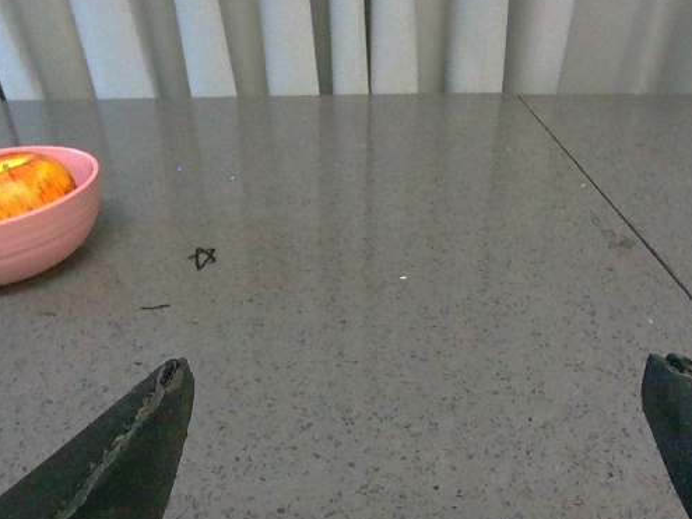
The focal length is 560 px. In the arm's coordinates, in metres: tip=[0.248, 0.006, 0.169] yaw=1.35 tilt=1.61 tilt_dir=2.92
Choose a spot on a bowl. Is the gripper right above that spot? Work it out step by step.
Bowl: pixel (2, 252)
Where the gripper would land: below the image
Error right in the image ≈ -0.209 m
Error up in the image ≈ 0.191 m
Image right, in the arm's axes = (cos(yaw), sin(yaw)) = (cos(1.35), sin(1.35)) = (0.219, 0.976)
Image up, in the arm's axes = (-sin(yaw), cos(yaw)) = (-0.976, 0.219)
Move = error right · image right + error up · image up = -0.209 · (0.219, 0.976) + 0.191 · (-0.976, 0.219) = (-0.232, -0.162) m
Target = tip + move = (0.248, 0.006) + (-0.232, -0.162) = (0.016, -0.156) m
Length of the move = √((-0.232)² + (-0.162)²) = 0.283 m
Lined up (within 0.02 m)? 0.283 ≥ 0.02, so no
